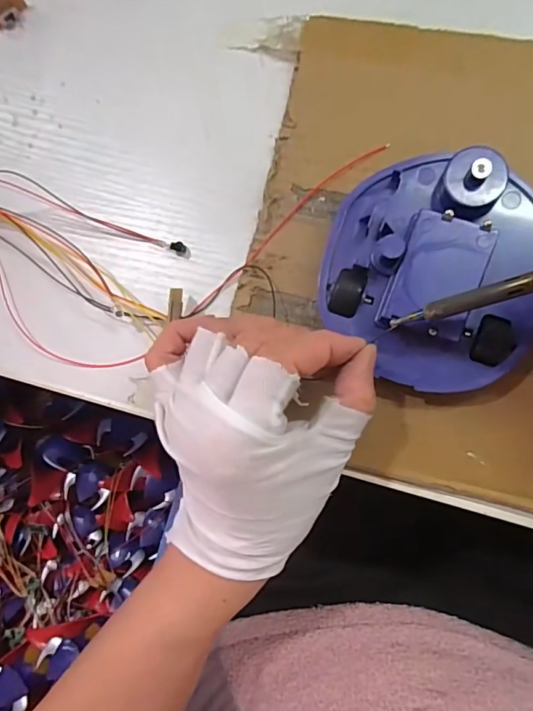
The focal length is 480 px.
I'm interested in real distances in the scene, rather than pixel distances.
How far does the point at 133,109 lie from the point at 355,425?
224 mm

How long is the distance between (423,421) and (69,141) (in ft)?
0.84

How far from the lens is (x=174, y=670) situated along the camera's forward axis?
231 millimetres

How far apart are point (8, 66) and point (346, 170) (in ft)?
0.70

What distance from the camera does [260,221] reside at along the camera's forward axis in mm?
266

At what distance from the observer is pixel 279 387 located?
0.604ft

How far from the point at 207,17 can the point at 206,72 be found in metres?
0.03

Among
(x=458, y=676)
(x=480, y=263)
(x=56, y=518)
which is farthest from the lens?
(x=56, y=518)

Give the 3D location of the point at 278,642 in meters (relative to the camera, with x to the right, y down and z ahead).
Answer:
(0.008, 0.187, 0.291)

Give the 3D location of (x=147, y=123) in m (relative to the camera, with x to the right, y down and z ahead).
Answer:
(-0.068, -0.131, 0.289)

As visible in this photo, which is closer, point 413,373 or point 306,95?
point 413,373

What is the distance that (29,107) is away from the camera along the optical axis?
0.30 metres

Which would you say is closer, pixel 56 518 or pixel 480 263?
pixel 480 263

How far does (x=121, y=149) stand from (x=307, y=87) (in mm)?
110

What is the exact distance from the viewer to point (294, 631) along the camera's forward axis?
11.59 inches

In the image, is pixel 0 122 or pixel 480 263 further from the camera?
pixel 0 122

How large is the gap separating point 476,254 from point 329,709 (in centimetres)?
26.4

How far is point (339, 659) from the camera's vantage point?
27.7cm

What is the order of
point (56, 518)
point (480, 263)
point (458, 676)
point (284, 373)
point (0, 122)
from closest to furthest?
point (284, 373)
point (480, 263)
point (458, 676)
point (0, 122)
point (56, 518)

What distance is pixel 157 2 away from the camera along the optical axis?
0.30 meters

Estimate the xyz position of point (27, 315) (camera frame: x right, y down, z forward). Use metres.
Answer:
(-0.140, -0.022, 0.285)

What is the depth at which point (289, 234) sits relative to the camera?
262 millimetres

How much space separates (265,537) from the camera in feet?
0.65
